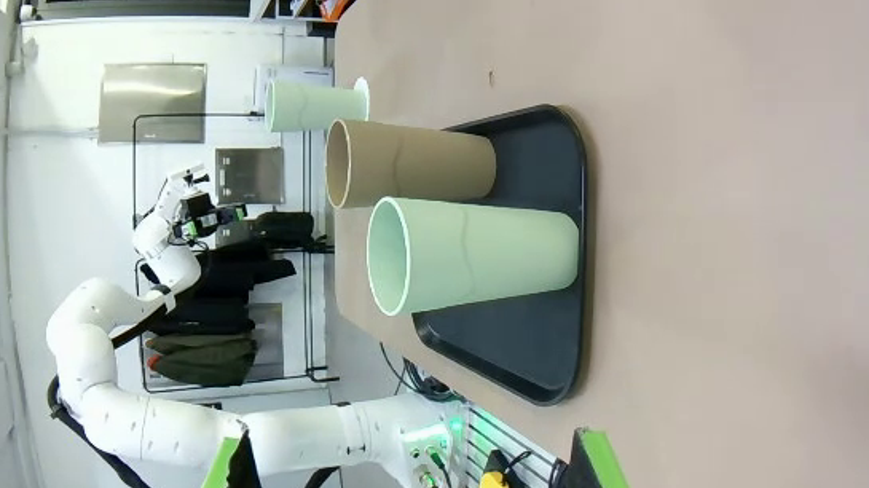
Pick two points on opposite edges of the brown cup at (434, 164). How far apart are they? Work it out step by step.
Actual size ≈ 16.9 cm
Edge pixels: (326, 164), (495, 164)
Size in the image = 495 - 326 = 169 px
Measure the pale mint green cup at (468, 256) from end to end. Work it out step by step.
Actual size ≈ 16.9 cm
Edge pixels: (367, 256), (578, 256)
Size in the image = 578 - 367 = 211 px
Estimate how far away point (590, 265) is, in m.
0.447
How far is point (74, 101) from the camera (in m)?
3.555
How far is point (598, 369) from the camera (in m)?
0.442
